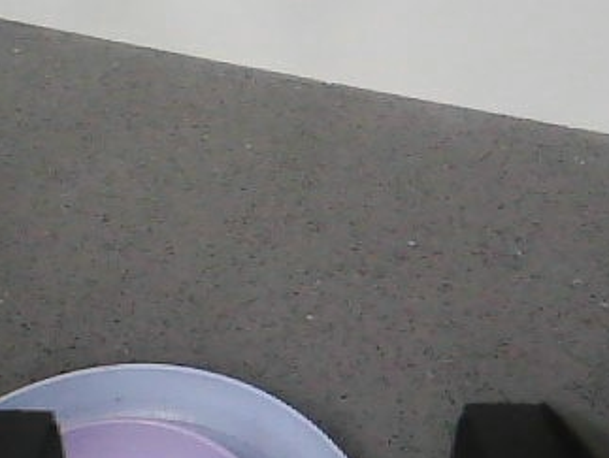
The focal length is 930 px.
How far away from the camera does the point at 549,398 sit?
466 millimetres

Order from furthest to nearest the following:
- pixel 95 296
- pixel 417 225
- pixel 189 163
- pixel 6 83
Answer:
pixel 6 83 > pixel 189 163 > pixel 417 225 > pixel 95 296

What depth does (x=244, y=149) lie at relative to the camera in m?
0.606

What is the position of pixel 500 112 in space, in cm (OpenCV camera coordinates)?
(13.2, -7.9, 63.8)

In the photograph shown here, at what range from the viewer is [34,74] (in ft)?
2.188

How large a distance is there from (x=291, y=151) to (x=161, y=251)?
4.71 inches

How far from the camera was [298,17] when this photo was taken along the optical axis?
0.640 meters

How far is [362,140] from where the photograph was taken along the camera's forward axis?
2.014 ft

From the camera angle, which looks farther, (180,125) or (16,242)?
(180,125)

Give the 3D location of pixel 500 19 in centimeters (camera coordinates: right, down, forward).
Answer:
(12.3, -13.2, 59.4)

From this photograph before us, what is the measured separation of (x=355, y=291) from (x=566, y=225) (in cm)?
13.7

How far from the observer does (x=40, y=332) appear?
48.9 cm

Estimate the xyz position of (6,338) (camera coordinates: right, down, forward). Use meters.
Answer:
(-0.157, 0.058, 0.486)

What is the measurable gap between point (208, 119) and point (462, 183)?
175 millimetres

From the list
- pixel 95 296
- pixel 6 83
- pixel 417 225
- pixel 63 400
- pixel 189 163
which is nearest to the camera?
pixel 63 400

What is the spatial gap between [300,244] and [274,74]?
0.177 meters

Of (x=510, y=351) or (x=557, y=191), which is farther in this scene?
(x=557, y=191)

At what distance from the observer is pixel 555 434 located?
0.356 ft

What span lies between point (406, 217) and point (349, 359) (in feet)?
0.377

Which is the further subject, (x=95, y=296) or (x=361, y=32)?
(x=361, y=32)

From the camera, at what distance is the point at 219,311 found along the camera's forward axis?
502 mm

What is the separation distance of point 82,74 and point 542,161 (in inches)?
12.80

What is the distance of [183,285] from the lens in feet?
1.693
